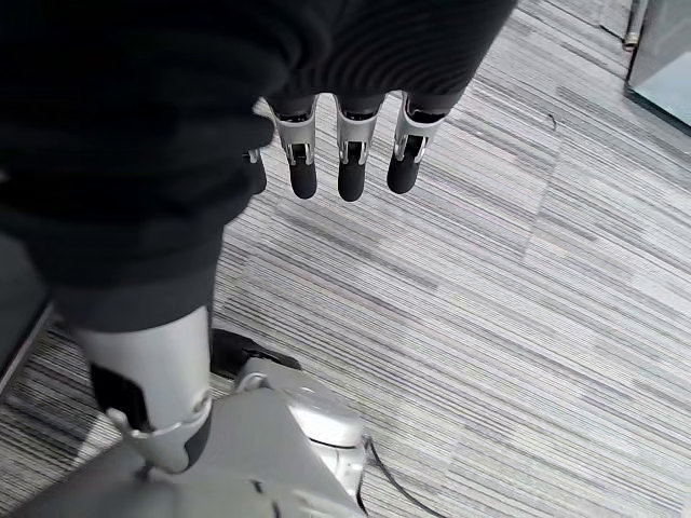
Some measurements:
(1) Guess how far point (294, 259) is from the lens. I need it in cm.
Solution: 57.7 cm
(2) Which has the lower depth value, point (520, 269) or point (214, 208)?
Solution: point (214, 208)
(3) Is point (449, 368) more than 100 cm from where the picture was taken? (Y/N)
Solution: N
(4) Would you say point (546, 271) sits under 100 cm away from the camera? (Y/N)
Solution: Y
